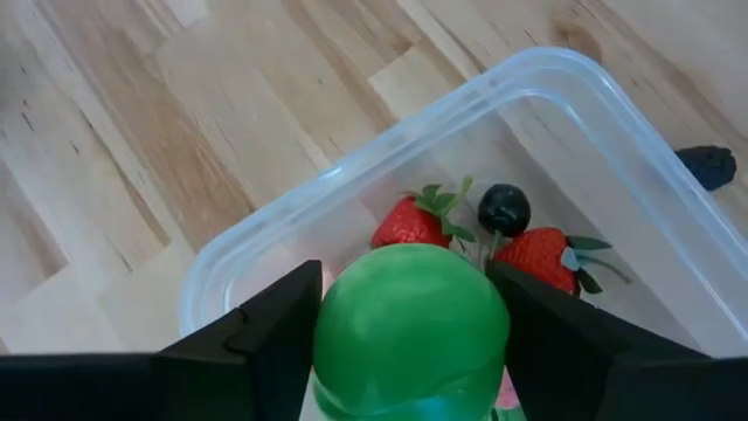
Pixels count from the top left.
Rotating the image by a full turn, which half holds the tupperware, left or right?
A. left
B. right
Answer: B
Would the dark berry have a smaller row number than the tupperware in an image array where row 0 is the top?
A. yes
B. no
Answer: B
